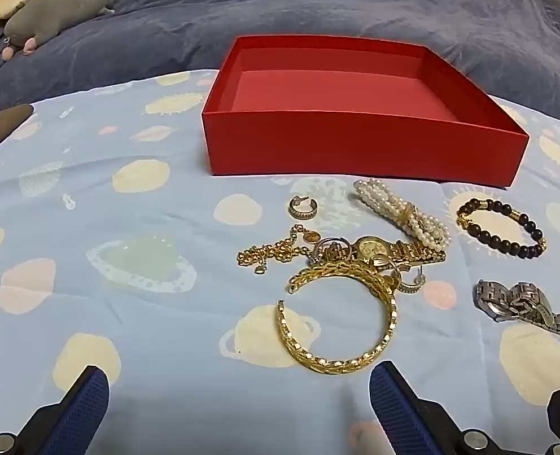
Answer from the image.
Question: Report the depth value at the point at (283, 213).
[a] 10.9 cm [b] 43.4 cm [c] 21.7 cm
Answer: c

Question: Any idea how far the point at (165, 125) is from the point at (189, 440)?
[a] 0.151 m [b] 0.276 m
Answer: b

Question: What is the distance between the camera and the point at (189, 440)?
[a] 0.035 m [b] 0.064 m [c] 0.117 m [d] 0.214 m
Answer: c

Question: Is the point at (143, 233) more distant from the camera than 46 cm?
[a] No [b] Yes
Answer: a

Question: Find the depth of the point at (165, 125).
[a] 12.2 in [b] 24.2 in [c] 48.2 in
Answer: a

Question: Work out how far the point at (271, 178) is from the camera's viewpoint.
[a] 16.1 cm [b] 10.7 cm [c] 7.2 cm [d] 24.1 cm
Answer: d

